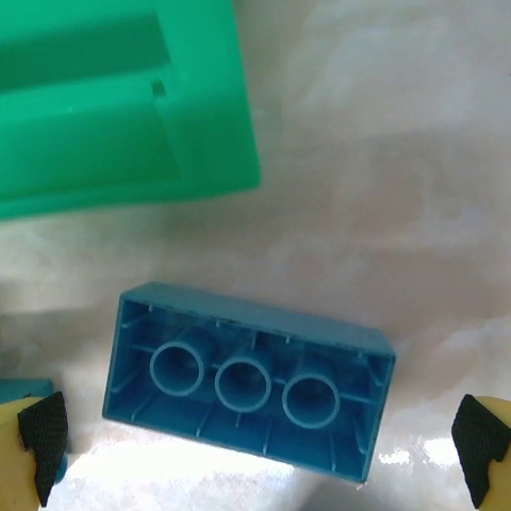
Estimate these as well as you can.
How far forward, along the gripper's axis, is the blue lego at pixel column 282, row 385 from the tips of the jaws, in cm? Estimated 1.2 centimeters.
